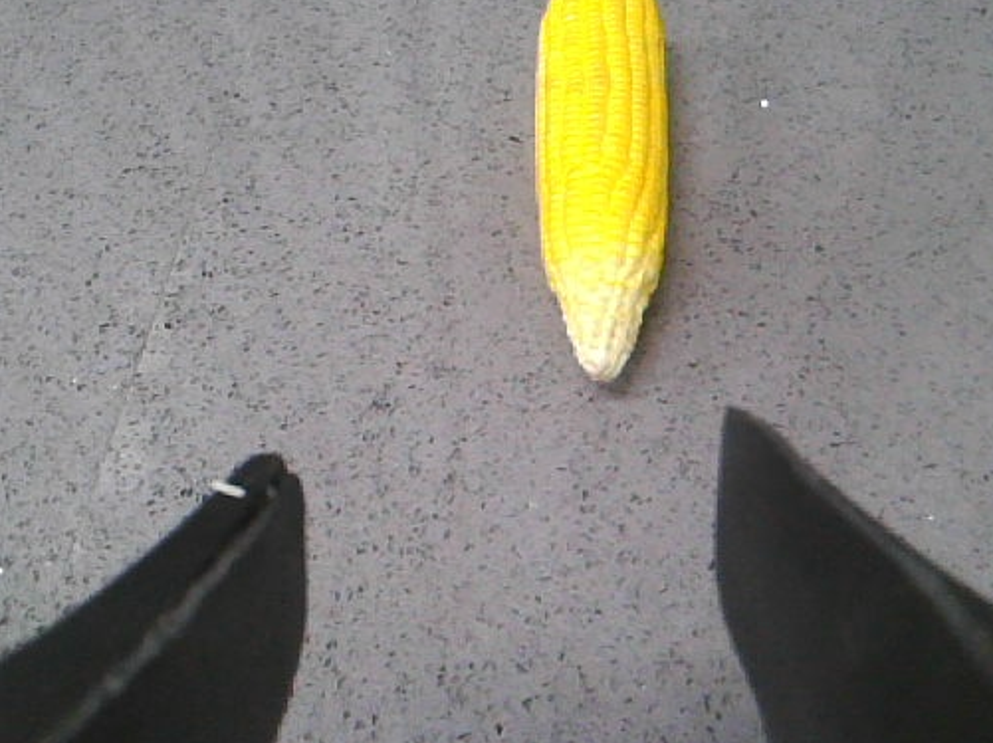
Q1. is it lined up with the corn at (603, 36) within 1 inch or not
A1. No

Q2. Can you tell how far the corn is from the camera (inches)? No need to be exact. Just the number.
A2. 14

